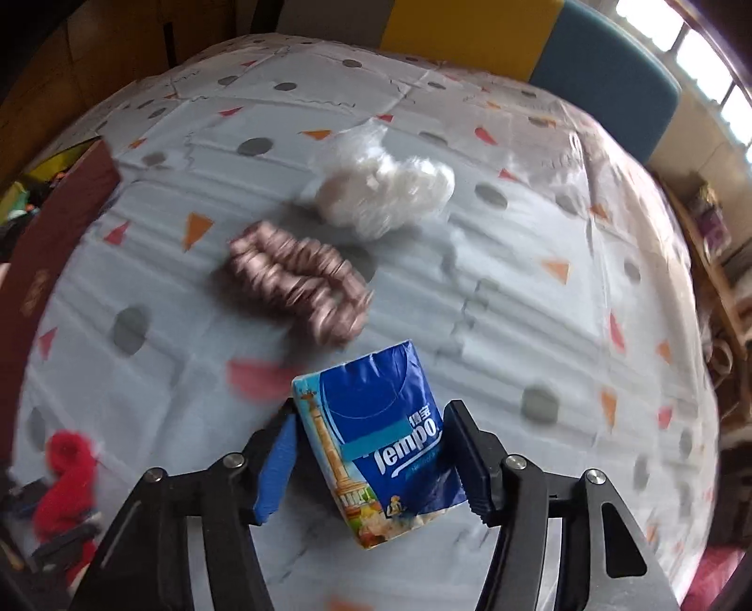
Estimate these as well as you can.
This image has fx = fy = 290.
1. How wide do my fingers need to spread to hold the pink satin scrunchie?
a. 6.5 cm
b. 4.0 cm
b
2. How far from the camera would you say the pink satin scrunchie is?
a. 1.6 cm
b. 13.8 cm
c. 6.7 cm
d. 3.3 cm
b
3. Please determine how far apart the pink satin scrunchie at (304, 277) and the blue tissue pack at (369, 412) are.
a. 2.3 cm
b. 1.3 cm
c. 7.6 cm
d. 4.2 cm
c
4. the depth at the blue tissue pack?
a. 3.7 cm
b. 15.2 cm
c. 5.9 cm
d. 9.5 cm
d
